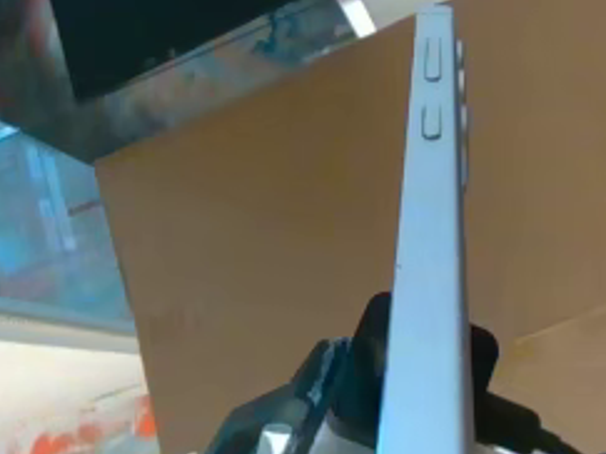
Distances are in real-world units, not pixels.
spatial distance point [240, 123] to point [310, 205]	14.1 cm.
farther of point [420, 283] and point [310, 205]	Point [310, 205].
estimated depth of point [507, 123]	88.5 cm.
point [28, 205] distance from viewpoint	219.7 cm.
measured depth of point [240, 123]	99.9 cm.
